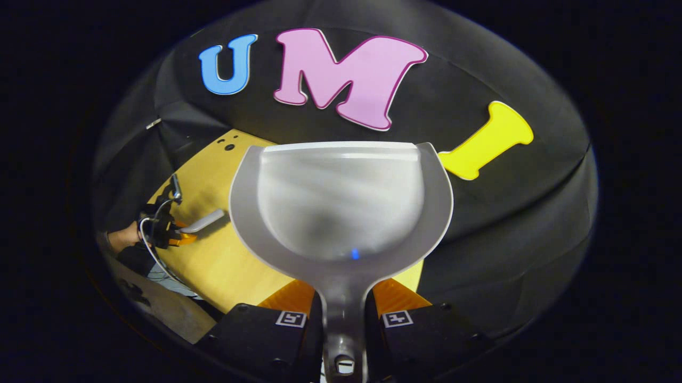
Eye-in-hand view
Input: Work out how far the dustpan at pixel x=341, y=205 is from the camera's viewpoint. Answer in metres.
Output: Roughly 0.162m from the viewpoint.
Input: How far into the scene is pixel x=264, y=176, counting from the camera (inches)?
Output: The depth is 6.6in.
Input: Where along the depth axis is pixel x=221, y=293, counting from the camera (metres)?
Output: About 0.311m from the camera.
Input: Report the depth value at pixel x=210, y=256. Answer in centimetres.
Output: Close to 37.0cm.
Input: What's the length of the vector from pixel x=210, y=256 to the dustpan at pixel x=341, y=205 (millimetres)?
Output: 490mm
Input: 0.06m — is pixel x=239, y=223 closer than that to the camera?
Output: no
